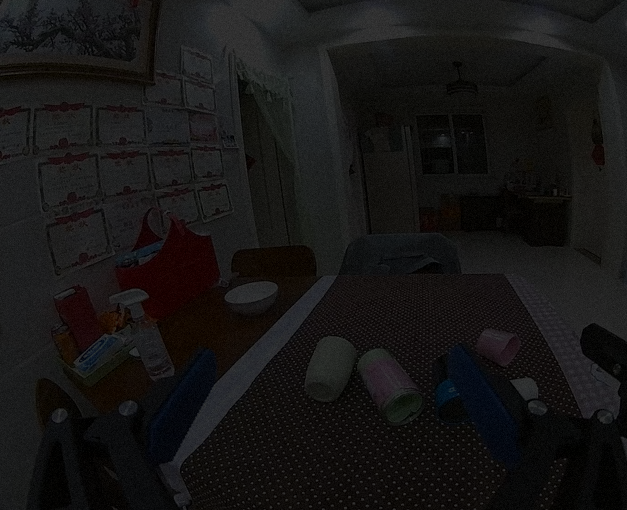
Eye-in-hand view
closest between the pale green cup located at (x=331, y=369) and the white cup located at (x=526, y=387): white cup
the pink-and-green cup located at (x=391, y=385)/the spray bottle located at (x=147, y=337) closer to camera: pink-and-green cup
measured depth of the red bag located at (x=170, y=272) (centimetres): 90.8
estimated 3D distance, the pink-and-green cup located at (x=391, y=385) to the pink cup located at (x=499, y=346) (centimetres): 22.9
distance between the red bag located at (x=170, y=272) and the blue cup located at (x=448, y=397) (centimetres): 91.5
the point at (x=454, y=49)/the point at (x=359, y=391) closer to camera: point at (x=359, y=391)
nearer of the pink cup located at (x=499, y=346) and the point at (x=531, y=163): pink cup located at (x=499, y=346)
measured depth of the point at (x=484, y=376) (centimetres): 7.7
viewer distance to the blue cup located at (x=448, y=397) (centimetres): 32.4
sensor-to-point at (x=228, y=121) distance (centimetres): 156.5
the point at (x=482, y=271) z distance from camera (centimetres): 261.1
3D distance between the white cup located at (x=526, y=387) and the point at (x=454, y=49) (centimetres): 383.4
